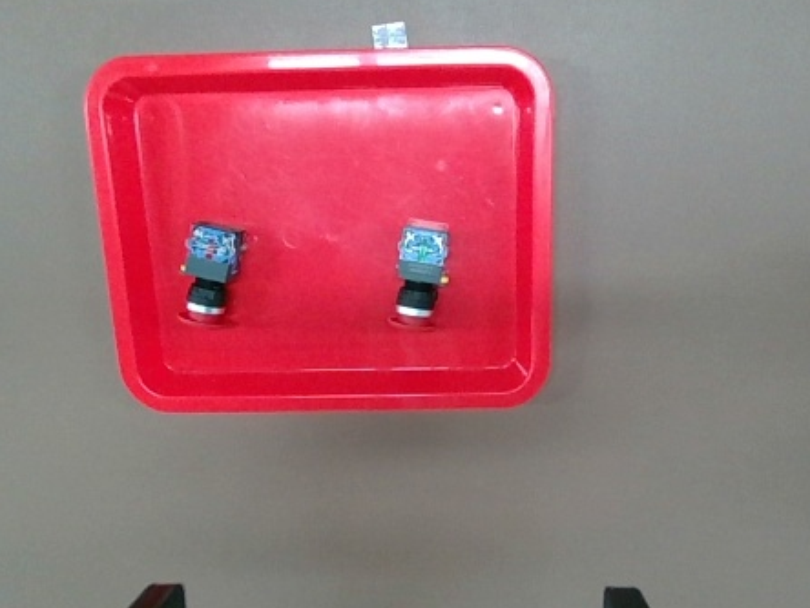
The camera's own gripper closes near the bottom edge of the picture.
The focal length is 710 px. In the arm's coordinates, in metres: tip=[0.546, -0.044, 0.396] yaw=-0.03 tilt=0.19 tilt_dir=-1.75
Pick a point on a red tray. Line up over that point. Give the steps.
Red tray: pixel (316, 152)
Spot straight below the gripper: (441, 281)
Offset right in the image ≈ -0.092 m
Offset up in the image ≈ 0.095 m
Image right, in the arm's axes = (cos(yaw), sin(yaw)) = (cos(-0.03), sin(-0.03)) = (1.000, -0.030)
Image up, in the arm's axes = (-sin(yaw), cos(yaw)) = (0.030, 1.000)
Move = offset right * image right + offset up * image up = -0.092 * (1.000, -0.030) + 0.095 * (0.030, 1.000) = (-0.089, 0.098) m
Target = tip + move = (0.546, -0.044) + (-0.089, 0.098) = (0.457, 0.054) m
Distance to move = sqrt((-0.089)^2 + 0.098^2) = 0.132 m
Lined up before the move (within 0.02 m)? 0.132 >= 0.02, so no
